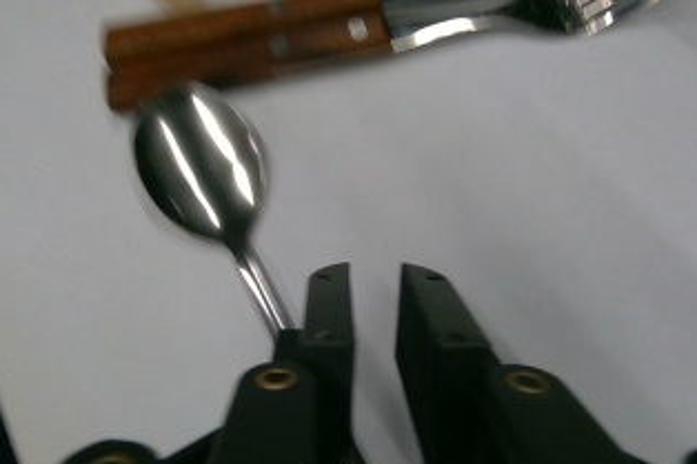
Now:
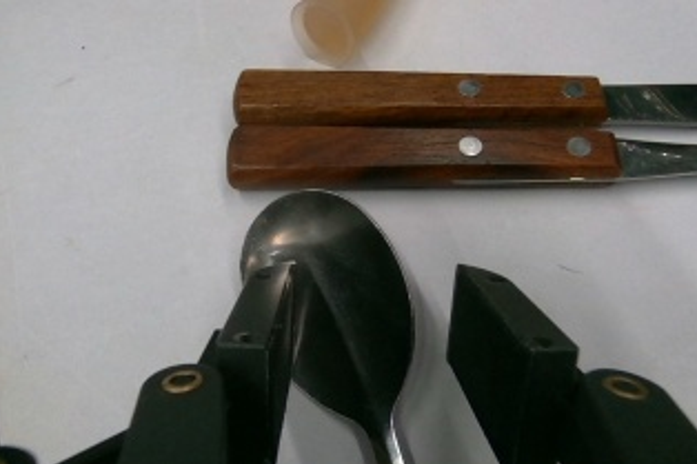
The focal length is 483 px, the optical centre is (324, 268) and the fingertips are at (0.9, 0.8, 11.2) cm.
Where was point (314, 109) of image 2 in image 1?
[164, 47]
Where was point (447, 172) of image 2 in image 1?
[267, 64]
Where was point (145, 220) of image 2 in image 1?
[52, 150]
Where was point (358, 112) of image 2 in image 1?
[198, 41]
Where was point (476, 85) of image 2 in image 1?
[282, 6]
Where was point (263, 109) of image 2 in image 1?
[126, 55]
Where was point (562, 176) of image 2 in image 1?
[352, 53]
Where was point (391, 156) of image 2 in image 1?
[226, 65]
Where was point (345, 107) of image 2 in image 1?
[187, 40]
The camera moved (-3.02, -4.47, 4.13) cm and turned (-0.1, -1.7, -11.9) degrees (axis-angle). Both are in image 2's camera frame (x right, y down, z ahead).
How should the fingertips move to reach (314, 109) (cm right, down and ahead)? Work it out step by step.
In image 1: (164, 47)
Lens distortion: small
Without the rotation = (164, 47) rotated by (0.1, 1.7, 11.9) degrees = (228, 21)
Shift in y = 21 - 109 = -88 px
Pixels from centre = 21 - 268 = -247 px
Depth = (focal length * move down - pixels from centre * move ahead) / shift = (483 * (-4.47) - (-247) * 4.13) / (-88) = (-2159.01 - (-1020.11)) / (-88) = -1138.9 / (-88) = 12.9 cm
Right of the camera = (x - centre x) * depth / focal length = (314 - 324) * 12.9 / 483 = -0.3 cm
Down from the camera = (y - centre y) * depth / focal length = (109 - 268) * 12.9 / 483 = -4.2 cm
From the fingertips = (right, down, depth) - fingertips = (-0.3, -4.2, 12.9) - (0.9, 0.8, 11.2) = (-1.2, -5.0, 1.7) cm
Would the fingertips close on that exact spot? no
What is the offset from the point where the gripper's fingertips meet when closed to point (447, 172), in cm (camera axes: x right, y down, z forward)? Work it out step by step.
In image 1: (267, 64)
Lens distortion: small
Without the rotation = (267, 64) rotated by (0.1, 1.7, 11.9) degrees = (325, 57)
Shift in x = 325 - 447 = -122 px
Pixels from centre = 325 - 324 = 1 px
Depth = (focal length * move right - pixels from centre * move ahead) / shift = (483 * (-3.02) - 1 * 4.13) / (-122) = (-1458.66 - 4.13) / (-122) = -1462.79 / (-122) = 12.0 cm
Right of the camera = (x - centre x) * depth / focal length = (447 - 324) * 12.0 / 483 = 3.1 cm
Down from the camera = (y - centre y) * depth / focal length = (172 - 268) * 12.0 / 483 = -2.4 cm
From the fingertips = (right, down, depth) - fingertips = (3.1, -2.4, 12.0) - (0.9, 0.8, 11.2) = (2.2, -3.2, 0.8) cm
Would the fingertips close on that exact spot? no
